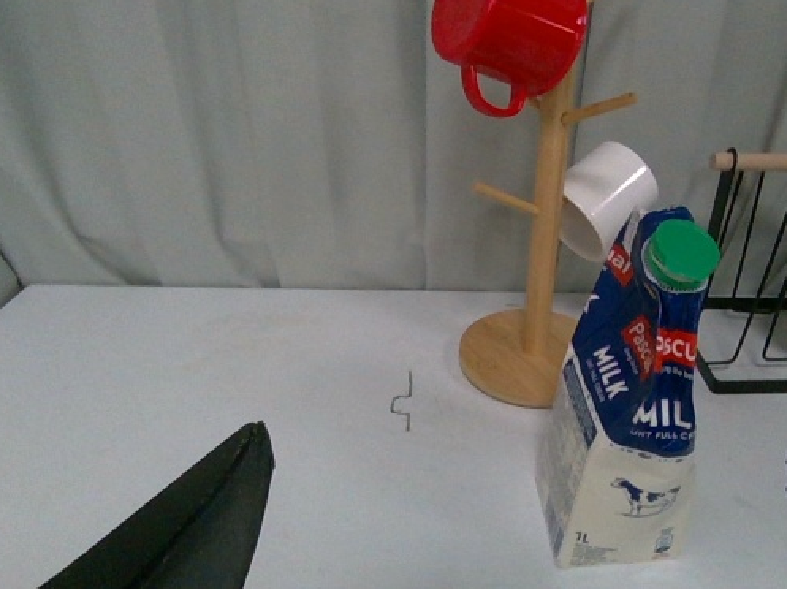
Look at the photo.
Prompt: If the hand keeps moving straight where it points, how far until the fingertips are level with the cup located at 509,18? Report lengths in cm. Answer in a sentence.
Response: The cup located at 509,18 is 30.1 cm ahead.

